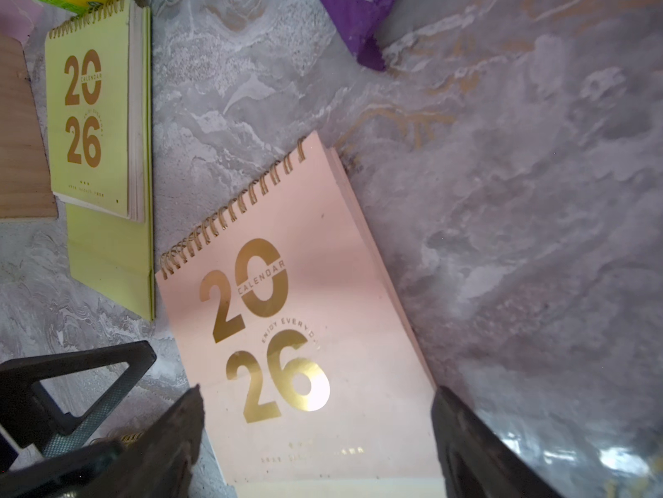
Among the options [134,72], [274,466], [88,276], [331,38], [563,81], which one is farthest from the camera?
[88,276]

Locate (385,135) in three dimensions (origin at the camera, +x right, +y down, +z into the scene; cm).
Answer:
(2.2, -4.4, 11.8)

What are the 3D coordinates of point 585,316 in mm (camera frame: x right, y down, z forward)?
(81, 20, 95)

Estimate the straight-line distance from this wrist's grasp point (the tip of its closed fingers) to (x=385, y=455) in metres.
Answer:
0.045

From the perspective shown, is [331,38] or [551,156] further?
[331,38]

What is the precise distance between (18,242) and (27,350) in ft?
0.516

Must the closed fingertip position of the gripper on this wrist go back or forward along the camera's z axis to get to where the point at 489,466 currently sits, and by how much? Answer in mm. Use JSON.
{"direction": "back", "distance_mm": 29}

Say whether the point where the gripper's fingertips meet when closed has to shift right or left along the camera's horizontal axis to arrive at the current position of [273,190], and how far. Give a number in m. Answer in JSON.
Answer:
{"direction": "left", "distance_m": 0.022}

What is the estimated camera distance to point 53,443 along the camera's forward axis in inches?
6.09

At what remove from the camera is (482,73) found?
0.100m

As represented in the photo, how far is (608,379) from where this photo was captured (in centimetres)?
9.5

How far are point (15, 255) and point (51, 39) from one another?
323mm

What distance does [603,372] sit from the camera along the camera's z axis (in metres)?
0.095

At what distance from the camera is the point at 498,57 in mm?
98

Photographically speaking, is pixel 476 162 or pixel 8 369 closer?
pixel 476 162

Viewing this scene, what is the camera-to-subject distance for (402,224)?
119 mm

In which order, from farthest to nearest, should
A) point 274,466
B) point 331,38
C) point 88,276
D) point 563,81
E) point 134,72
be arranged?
point 88,276 > point 134,72 > point 274,466 > point 331,38 > point 563,81

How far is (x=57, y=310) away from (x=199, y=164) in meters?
0.317

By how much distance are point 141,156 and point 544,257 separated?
23.7 centimetres

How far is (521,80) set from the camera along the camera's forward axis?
96mm

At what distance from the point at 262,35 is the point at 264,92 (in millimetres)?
26

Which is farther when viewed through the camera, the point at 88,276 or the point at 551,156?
the point at 88,276

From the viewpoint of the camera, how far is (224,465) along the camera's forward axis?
0.169 m

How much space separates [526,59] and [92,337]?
0.394 metres

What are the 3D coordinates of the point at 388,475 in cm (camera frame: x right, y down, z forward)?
(2.3, 8.7, 11.8)

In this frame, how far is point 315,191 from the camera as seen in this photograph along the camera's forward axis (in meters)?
0.119

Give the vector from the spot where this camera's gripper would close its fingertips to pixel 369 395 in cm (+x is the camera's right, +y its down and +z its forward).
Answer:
(2.1, 0.7, 2.1)
